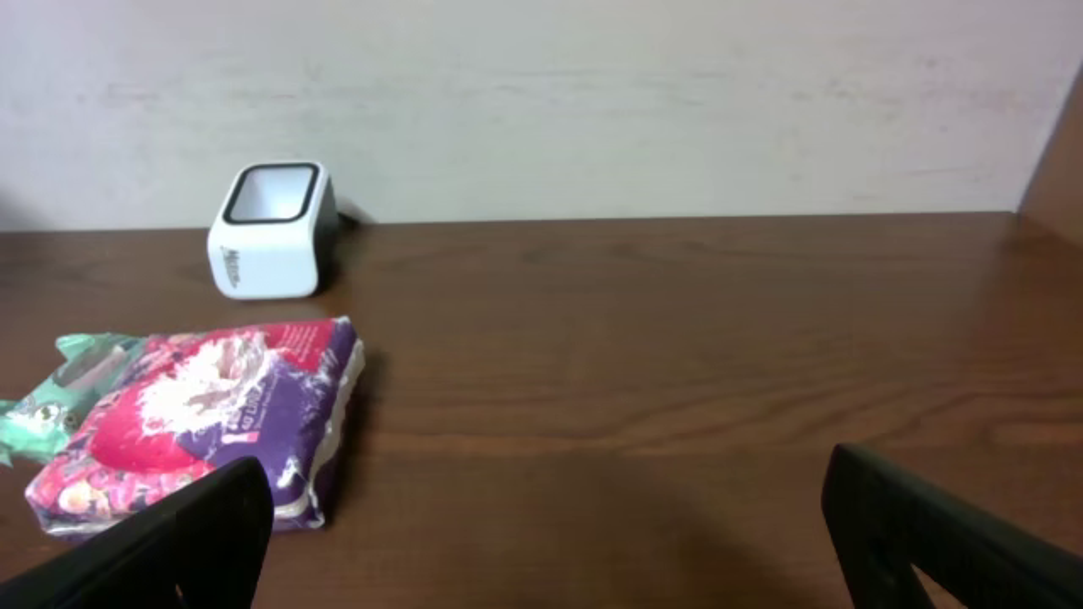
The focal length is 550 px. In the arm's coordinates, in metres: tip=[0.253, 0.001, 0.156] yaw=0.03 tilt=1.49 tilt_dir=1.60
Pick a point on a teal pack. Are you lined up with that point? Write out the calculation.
Teal pack: at (43, 416)
Going straight down, the gripper lands: below the picture
Error right in the picture ≈ -0.265 m
Error up in the picture ≈ 0.153 m
Picture right, in the arm's axes = (cos(yaw), sin(yaw)) = (cos(0.03), sin(0.03)) = (1.000, 0.030)
Picture up, in the arm's axes = (-sin(yaw), cos(yaw)) = (-0.030, 1.000)
Move = error right × picture right + error up × picture up = -0.265 × (1.000, 0.030) + 0.153 × (-0.030, 1.000) = (-0.270, 0.145) m
New position = tip + move = (0.253, 0.001) + (-0.270, 0.145) = (-0.017, 0.146) m
Length of the move = √((-0.270)² + 0.145²) = 0.306 m
Lined up (within 0.02 m)? 0.306 ≥ 0.02, so no
